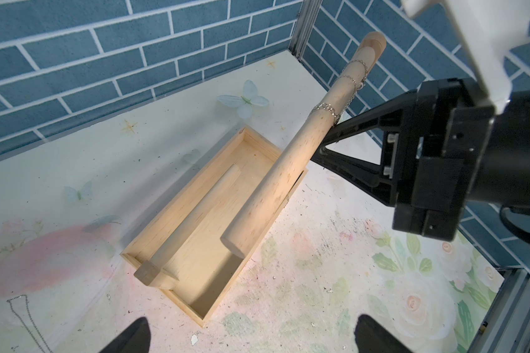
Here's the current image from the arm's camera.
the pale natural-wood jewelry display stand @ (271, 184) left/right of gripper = right
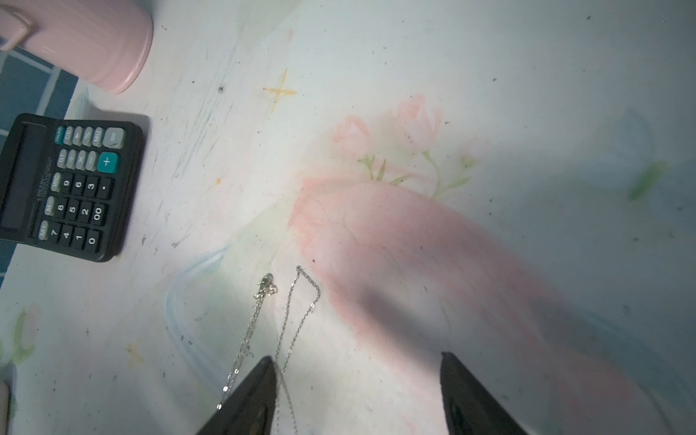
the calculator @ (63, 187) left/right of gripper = left
